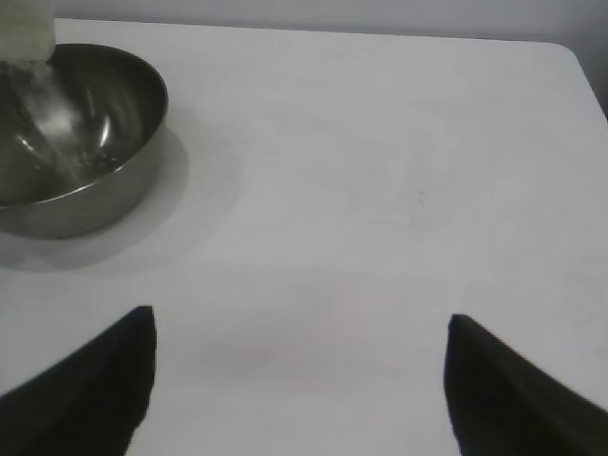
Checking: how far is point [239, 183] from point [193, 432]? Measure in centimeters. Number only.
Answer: 22.5
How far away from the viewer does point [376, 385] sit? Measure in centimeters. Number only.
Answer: 33.1
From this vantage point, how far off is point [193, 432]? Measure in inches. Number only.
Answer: 12.2
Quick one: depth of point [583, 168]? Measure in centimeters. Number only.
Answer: 47.1
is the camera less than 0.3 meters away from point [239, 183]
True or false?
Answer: false
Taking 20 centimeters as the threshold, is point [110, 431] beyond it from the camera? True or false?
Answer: false
